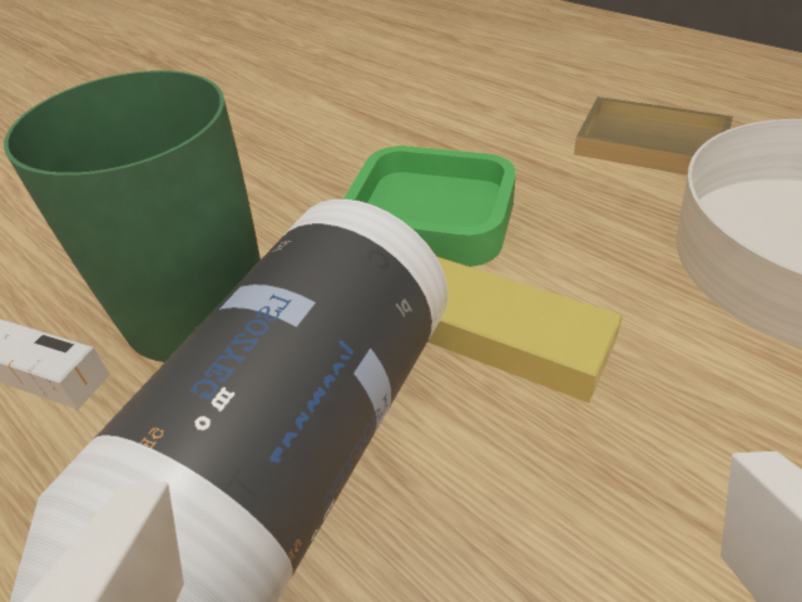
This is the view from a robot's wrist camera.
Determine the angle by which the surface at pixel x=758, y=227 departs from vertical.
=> 90°
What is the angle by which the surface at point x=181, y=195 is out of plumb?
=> 1°
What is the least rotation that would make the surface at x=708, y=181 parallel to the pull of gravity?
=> 5°
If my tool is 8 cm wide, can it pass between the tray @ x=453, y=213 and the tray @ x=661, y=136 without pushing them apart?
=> No
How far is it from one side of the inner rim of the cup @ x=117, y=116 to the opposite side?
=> 7 cm
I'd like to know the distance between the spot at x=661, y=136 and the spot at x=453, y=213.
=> 14 cm
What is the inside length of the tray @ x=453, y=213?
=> 7 cm
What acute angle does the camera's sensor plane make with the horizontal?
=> 46°
